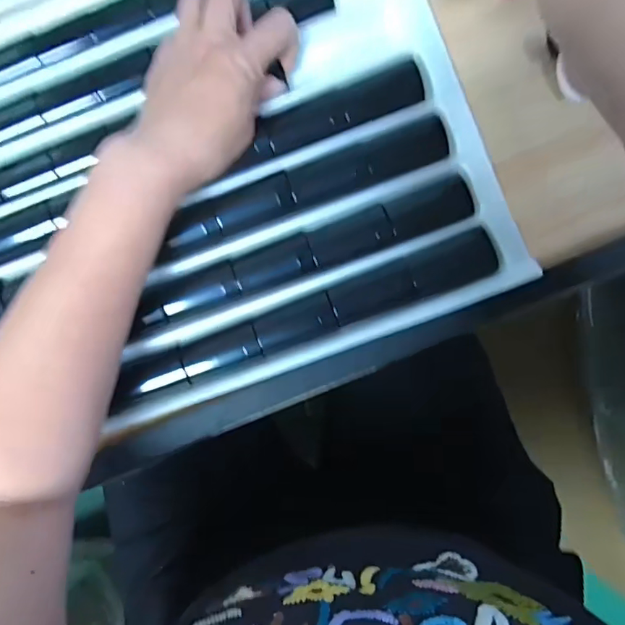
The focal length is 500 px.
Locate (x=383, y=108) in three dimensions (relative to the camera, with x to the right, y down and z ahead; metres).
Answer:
(0.047, -0.145, 0.390)

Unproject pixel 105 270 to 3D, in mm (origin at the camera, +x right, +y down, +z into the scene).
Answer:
(-121, -23, 275)

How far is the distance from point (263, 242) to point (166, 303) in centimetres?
8.5

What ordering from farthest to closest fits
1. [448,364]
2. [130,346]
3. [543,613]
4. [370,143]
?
[448,364], [370,143], [130,346], [543,613]

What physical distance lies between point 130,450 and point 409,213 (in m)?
0.259

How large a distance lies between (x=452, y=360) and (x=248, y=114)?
294 mm

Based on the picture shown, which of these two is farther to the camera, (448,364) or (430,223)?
(448,364)

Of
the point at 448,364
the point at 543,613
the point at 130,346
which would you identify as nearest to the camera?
the point at 543,613

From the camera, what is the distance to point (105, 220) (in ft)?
0.903

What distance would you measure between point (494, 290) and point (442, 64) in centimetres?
16.6

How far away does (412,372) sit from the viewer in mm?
515

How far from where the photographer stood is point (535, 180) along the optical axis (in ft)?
1.327

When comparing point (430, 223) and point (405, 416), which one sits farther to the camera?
point (405, 416)

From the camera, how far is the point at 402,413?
1.688 feet

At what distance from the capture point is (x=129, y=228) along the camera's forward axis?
28.1 centimetres

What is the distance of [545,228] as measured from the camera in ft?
1.285

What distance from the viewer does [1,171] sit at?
1.193 ft

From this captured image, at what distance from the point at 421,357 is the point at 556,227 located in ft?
0.578

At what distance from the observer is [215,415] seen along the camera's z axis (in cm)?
34.6

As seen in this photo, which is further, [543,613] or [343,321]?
[343,321]

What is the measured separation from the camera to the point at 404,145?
1.267ft

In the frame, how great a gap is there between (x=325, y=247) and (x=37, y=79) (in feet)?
0.854

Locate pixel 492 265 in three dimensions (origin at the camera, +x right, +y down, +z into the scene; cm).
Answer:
(12.0, -2.9, 36.9)
